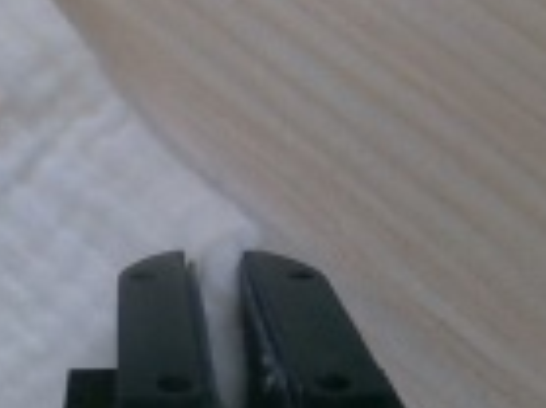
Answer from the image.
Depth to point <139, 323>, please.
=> 84 mm.
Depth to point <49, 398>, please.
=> 91 mm.
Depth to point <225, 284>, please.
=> 99 mm.
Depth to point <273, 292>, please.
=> 91 mm.
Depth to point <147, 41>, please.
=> 143 mm.
